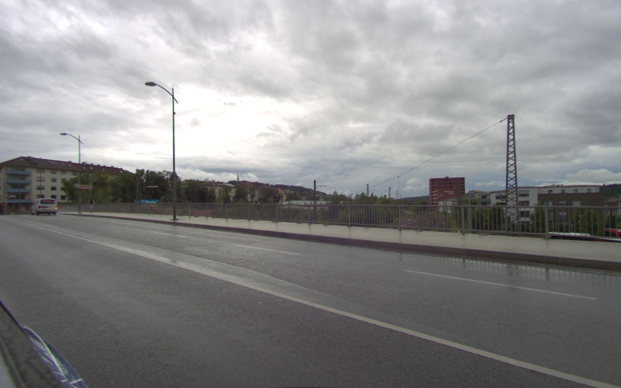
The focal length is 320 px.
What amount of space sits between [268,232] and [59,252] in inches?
285

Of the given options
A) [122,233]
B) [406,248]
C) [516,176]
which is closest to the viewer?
[406,248]

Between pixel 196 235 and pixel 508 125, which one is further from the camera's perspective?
pixel 508 125

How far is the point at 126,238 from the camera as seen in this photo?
12.7m

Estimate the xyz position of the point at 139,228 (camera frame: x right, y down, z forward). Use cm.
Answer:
(-897, 188, 1740)

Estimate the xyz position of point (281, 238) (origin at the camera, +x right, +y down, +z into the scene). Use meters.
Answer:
(-0.99, 1.82, 13.17)

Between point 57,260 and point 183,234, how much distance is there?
251 inches

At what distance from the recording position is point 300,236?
1278 cm

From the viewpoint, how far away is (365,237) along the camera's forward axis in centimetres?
1160

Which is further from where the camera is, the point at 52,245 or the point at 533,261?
the point at 52,245

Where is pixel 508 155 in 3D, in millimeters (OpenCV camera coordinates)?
(14992, -2724, 23834)

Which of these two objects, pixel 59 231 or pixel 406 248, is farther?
pixel 59 231

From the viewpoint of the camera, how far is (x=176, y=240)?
39.8 feet

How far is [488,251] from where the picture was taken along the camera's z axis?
8.35 meters

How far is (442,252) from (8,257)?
37.8 ft

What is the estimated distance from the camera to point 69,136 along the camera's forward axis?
35713 mm

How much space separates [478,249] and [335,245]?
4.57 m

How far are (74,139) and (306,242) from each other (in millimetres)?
36110

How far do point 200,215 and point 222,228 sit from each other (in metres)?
8.03

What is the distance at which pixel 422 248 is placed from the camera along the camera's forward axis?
9.47 m

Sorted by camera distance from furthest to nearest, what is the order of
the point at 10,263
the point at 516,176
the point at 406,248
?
the point at 516,176, the point at 406,248, the point at 10,263

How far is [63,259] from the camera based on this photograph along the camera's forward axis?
799 cm

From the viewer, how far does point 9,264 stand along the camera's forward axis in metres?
7.47
